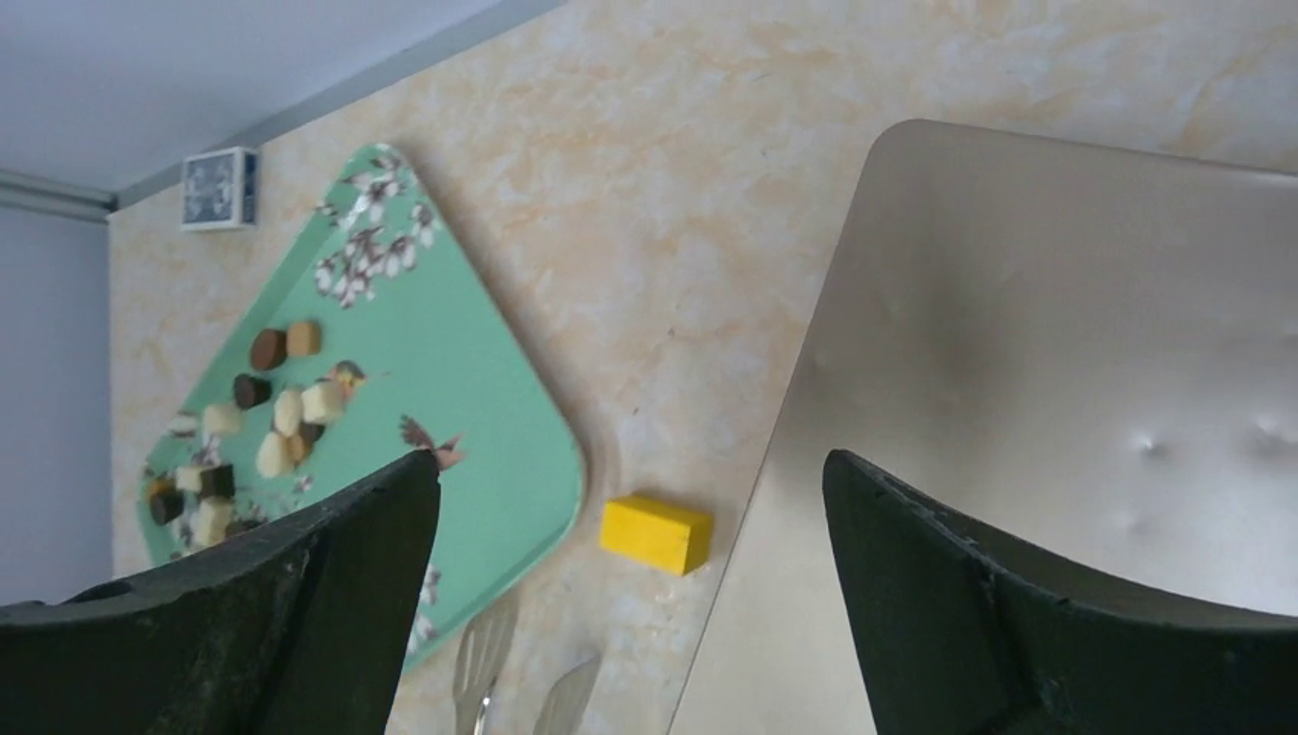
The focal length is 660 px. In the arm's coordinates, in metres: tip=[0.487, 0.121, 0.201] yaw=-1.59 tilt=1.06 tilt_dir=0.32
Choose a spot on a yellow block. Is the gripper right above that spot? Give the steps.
Yellow block: pixel (655, 532)
Where the gripper would land: (790, 453)
Error right in the picture: about -0.084 m
Error up in the picture: about -0.040 m
Picture right, in the arm's axes = (cos(yaw), sin(yaw)) = (cos(-1.59), sin(-1.59)) = (-0.019, -1.000)
Picture up, in the arm's axes = (-sin(yaw), cos(yaw)) = (1.000, -0.019)
Move = error right * picture right + error up * picture up = -0.084 * (-0.019, -1.000) + (-0.040) * (1.000, -0.019) = (-0.038, 0.085) m
Target = tip + move = (0.487, 0.121) + (-0.038, 0.085) = (0.449, 0.206) m
Length of the move = sqrt((-0.038)^2 + 0.085^2) = 0.093 m
Lined up (within 0.02 m)? 0.093 >= 0.02, so no
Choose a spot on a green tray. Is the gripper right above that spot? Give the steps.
Green tray: pixel (375, 276)
Where the gripper would land: (790, 453)
Error right in the picture: about -0.316 m
Error up in the picture: about 0.117 m
Picture right, in the arm's axes = (cos(yaw), sin(yaw)) = (cos(-1.59), sin(-1.59)) = (-0.019, -1.000)
Picture up, in the arm's axes = (-sin(yaw), cos(yaw)) = (1.000, -0.019)
Move = error right * picture right + error up * picture up = -0.316 * (-0.019, -1.000) + 0.117 * (1.000, -0.019) = (0.123, 0.314) m
Target = tip + move = (0.487, 0.121) + (0.123, 0.314) = (0.610, 0.435) m
Length of the move = sqrt(0.123^2 + 0.314^2) = 0.337 m
Lined up (within 0.02 m)? 0.337 >= 0.02, so no
